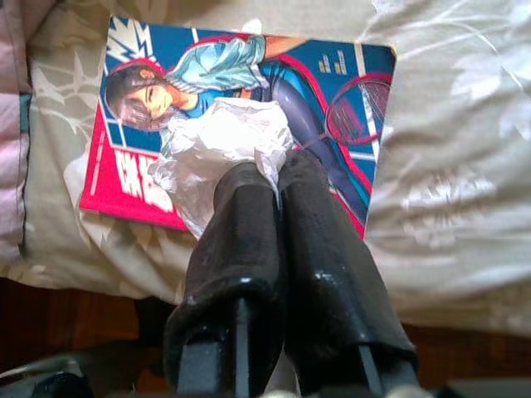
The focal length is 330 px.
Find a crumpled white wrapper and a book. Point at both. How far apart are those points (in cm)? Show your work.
Crumpled white wrapper: pixel (215, 145), depth ≈ 9.6 cm
Book: pixel (348, 82), depth ≈ 24.5 cm
Gap in the image plane ≈ 10.3 cm
Depth gap = 24.5 - 9.6 = 14.9 cm
Total distance = √(gap in the image plane² + depth gap²) = √(10.3² + 14.9²) = 18.1 cm
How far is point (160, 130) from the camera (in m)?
0.257
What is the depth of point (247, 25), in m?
0.257
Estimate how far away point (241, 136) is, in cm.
9.8
